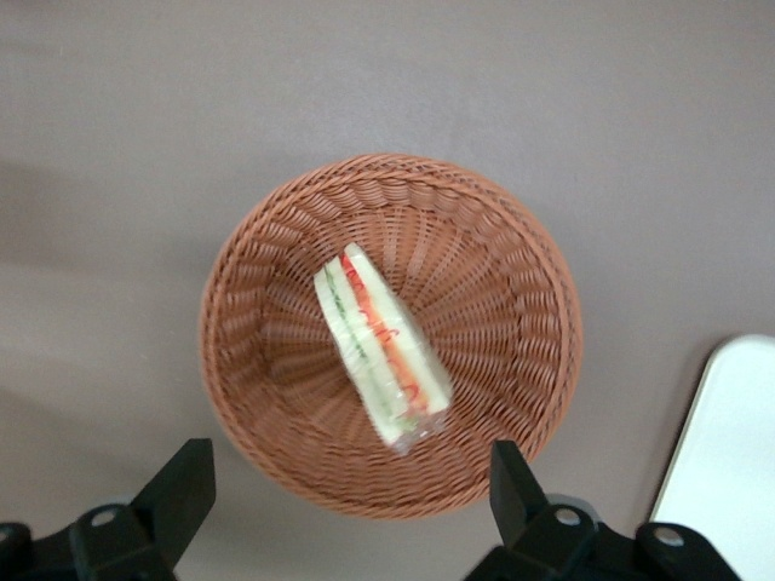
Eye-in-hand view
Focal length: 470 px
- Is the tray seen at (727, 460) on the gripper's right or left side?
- right
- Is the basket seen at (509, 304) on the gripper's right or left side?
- right
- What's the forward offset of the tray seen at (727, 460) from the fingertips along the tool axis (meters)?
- 0.250 meters
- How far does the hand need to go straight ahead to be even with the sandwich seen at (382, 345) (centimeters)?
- 15.2 centimeters
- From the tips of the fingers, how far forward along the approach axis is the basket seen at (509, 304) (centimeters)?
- 23.4 centimeters
